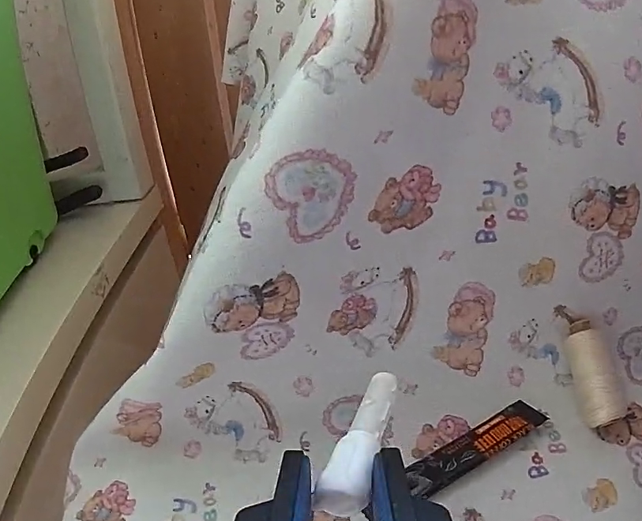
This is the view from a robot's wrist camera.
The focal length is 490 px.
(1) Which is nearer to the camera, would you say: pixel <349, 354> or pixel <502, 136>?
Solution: Should be pixel <502, 136>.
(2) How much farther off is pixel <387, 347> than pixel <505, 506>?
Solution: My estimate is 5.1 cm.
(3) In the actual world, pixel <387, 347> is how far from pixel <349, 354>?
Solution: approx 1.9 cm
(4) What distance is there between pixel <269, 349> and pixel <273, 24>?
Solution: It comes to 23.3 cm.
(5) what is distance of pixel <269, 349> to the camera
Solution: That's 21.4 cm.
